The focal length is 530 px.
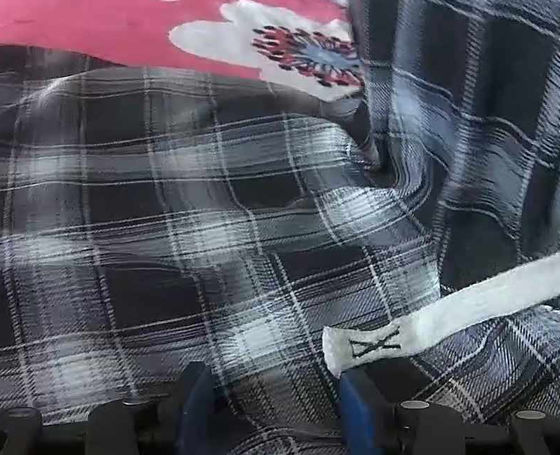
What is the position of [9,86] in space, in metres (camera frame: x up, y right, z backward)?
(0.066, -0.123, -0.214)

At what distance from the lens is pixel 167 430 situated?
0.093 meters

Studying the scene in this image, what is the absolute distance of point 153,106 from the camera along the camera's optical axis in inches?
8.96

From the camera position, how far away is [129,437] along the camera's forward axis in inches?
3.28

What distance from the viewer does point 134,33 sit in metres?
0.358

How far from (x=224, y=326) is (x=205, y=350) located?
11mm

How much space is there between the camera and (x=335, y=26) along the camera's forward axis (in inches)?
18.63

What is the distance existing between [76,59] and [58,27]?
139mm

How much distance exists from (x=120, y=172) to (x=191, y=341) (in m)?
0.078

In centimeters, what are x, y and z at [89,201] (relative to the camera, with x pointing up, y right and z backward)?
(1.0, -7.0, -18.6)

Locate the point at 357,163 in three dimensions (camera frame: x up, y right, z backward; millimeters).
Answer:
(29, 35, -238)

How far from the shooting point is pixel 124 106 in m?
0.223

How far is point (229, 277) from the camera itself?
0.179m

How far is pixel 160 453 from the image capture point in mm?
89

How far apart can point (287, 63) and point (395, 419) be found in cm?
31.2

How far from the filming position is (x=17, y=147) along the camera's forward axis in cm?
19.3
